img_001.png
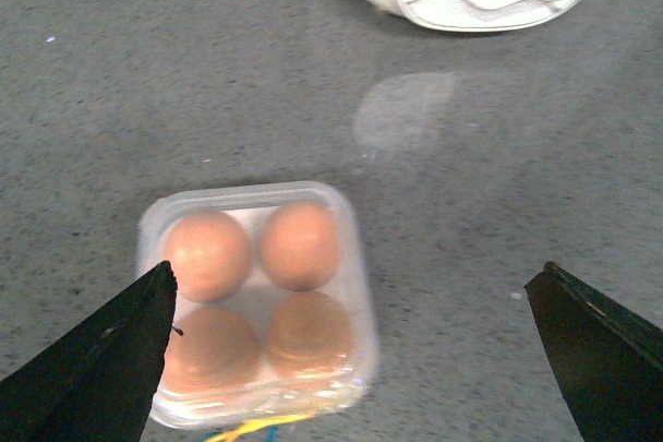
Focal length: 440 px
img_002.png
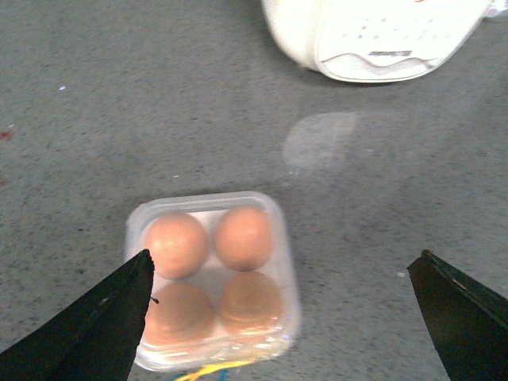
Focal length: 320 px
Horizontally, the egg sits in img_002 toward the left.
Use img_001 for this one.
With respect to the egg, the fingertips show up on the right side of the frame.
